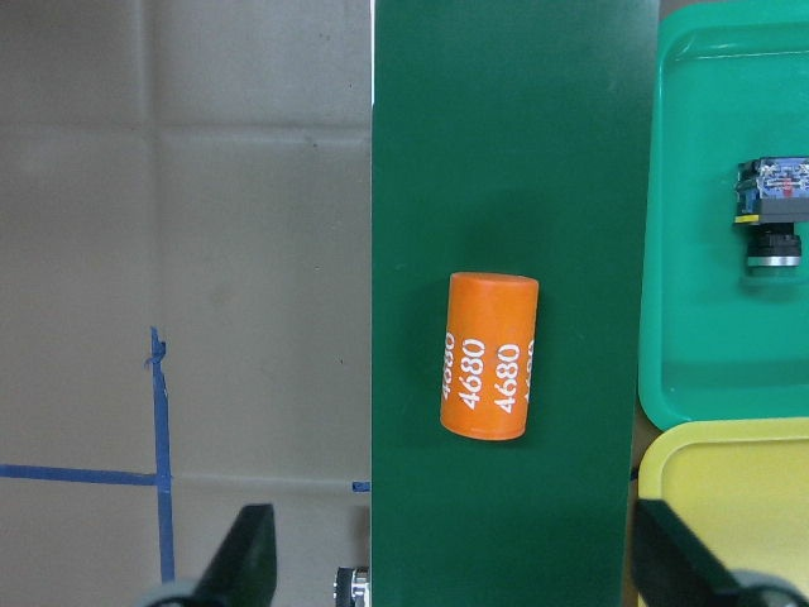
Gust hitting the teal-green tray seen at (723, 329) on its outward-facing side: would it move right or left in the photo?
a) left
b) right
a)

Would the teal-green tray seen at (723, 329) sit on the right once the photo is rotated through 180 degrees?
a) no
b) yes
a)

